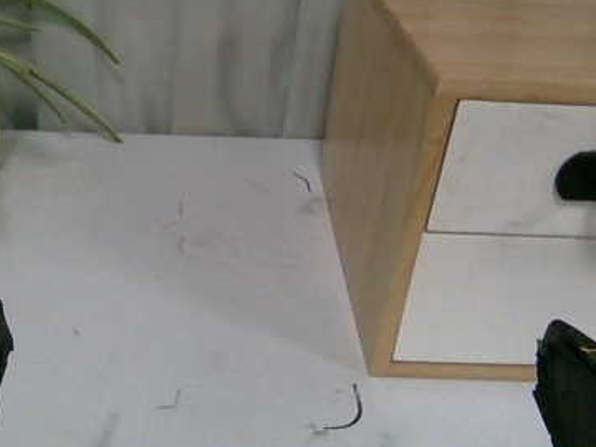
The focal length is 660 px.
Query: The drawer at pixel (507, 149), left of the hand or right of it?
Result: right
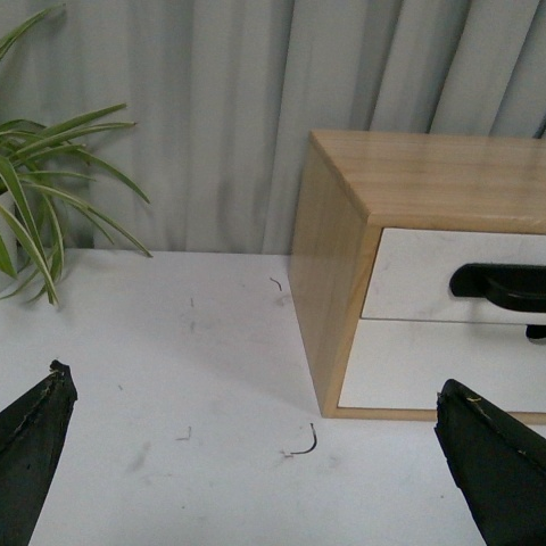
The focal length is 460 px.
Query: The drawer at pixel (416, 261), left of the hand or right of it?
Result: right
